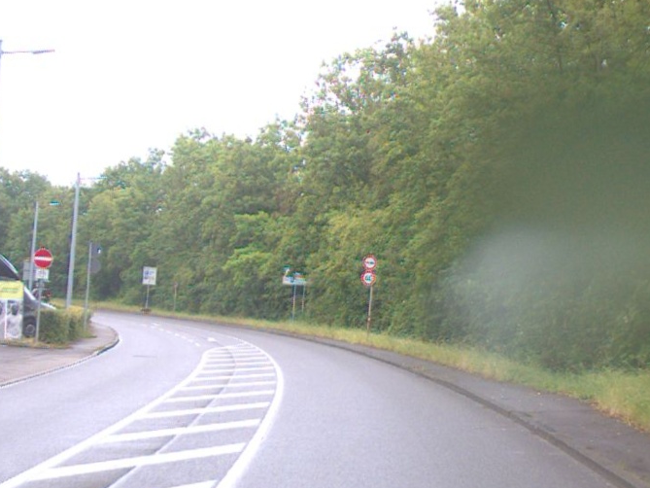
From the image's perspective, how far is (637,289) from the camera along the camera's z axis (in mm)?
29586

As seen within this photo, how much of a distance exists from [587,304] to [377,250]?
45724 millimetres

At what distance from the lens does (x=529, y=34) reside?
1907 inches

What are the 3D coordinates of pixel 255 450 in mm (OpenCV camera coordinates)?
(-788, 2235, 17820)

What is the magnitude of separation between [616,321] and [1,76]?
27.4m

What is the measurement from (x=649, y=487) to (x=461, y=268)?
130 feet

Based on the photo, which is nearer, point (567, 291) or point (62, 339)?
point (567, 291)

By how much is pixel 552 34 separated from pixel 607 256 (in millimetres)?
20513

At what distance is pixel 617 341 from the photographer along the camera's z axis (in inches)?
1174

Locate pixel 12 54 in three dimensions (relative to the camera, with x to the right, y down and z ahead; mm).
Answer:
(-10021, -5760, 51834)

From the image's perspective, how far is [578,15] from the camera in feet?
131

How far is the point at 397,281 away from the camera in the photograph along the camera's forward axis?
6926 cm

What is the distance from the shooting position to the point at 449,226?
5531 cm

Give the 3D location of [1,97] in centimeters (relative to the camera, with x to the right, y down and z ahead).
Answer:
(-1036, -445, 5181)

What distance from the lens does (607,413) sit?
22.7m

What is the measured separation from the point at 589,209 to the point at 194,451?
1389 cm

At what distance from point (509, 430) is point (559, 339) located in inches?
642

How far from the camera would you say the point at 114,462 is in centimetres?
1638

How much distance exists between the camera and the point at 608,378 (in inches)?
1107
